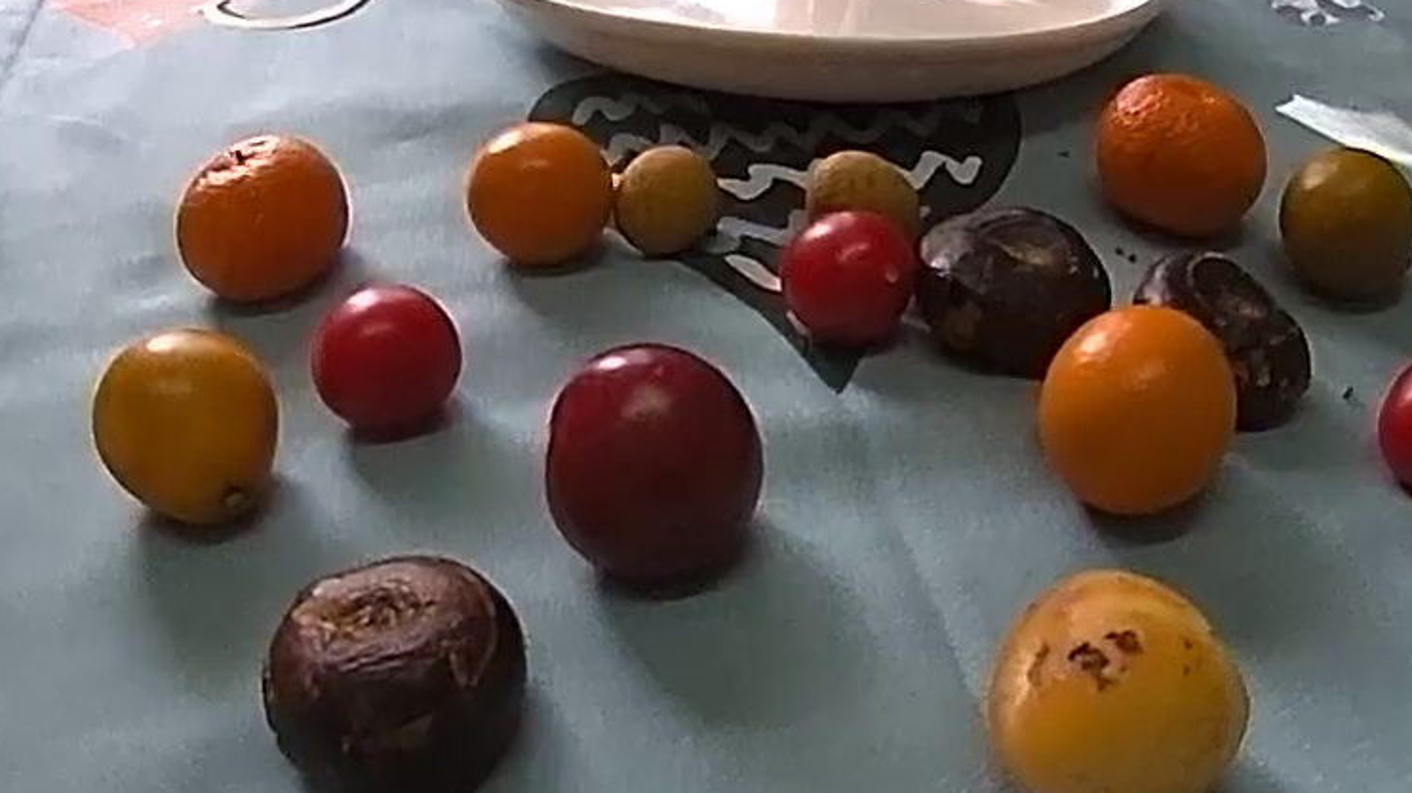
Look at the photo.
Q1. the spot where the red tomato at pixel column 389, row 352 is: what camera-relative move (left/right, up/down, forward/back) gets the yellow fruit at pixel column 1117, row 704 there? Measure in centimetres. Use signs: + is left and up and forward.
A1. [12, 6, 8]

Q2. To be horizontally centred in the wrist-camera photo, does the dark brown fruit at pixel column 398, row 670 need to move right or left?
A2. right

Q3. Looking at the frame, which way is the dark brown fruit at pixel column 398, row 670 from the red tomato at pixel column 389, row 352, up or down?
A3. down

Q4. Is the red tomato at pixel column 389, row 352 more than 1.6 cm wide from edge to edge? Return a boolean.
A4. true

